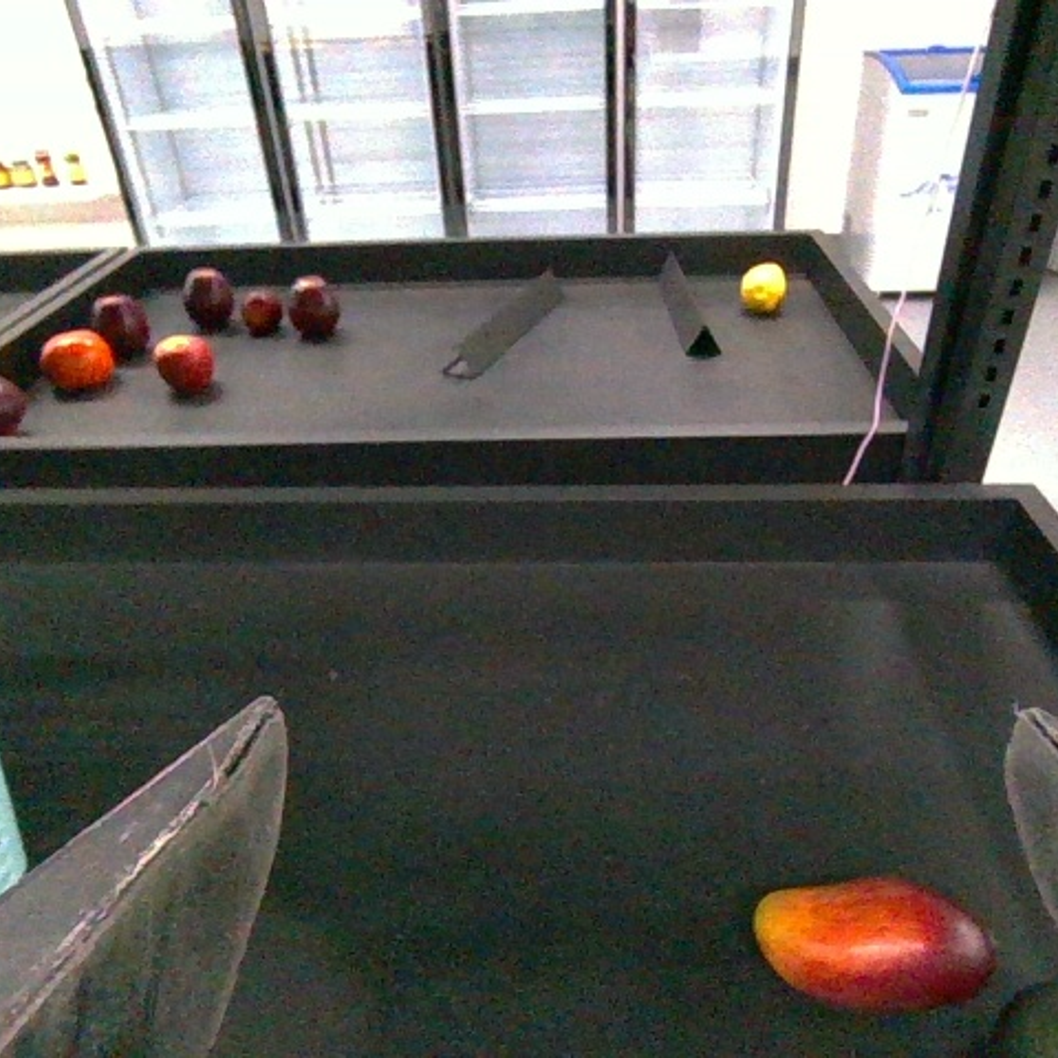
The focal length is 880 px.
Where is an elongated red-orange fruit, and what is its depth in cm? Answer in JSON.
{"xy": [873, 940], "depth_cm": 45.9}
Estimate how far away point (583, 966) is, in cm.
49.5
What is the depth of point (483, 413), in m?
1.111
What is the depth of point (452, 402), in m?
1.139
